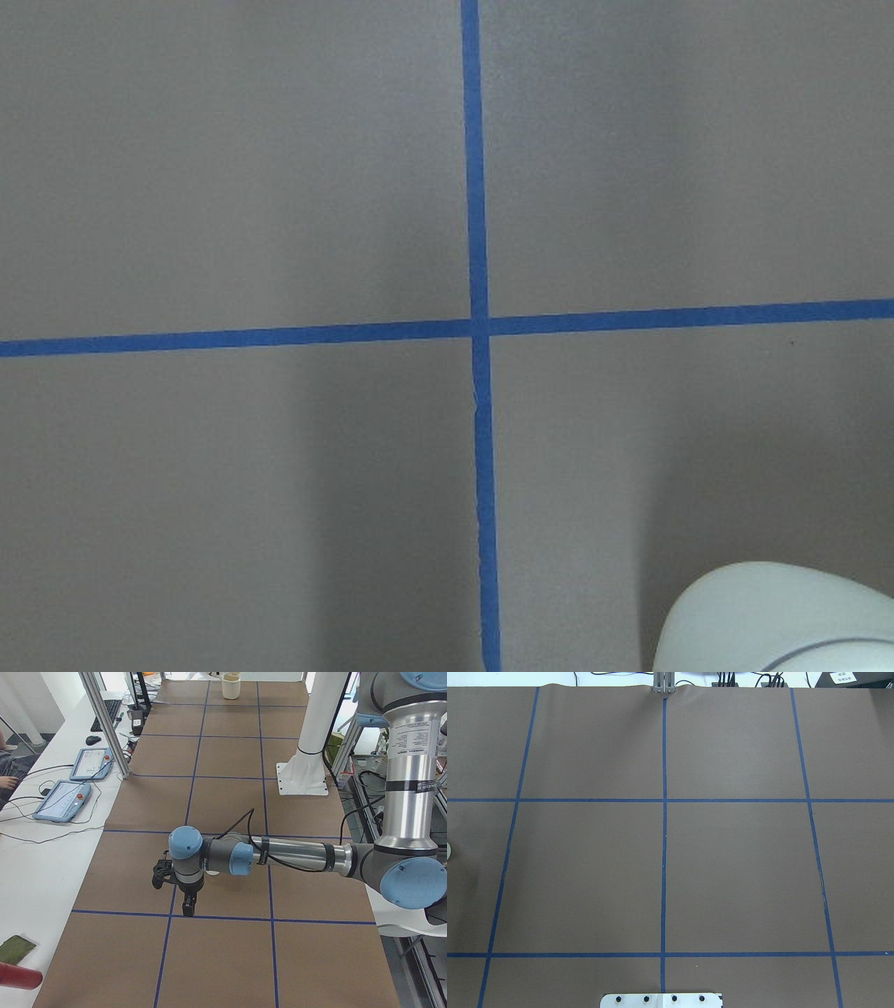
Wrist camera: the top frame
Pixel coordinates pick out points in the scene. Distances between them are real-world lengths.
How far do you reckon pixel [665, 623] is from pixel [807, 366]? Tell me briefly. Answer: Looks like 5.9 in.
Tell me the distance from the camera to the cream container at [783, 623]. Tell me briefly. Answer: It's roughly 9.4 in from the lens.
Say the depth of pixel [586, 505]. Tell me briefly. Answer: About 13.7 in from the camera.
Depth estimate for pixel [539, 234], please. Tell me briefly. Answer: It's roughly 14.2 in from the lens.
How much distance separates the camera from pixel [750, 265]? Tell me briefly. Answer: Looks like 13.6 in.
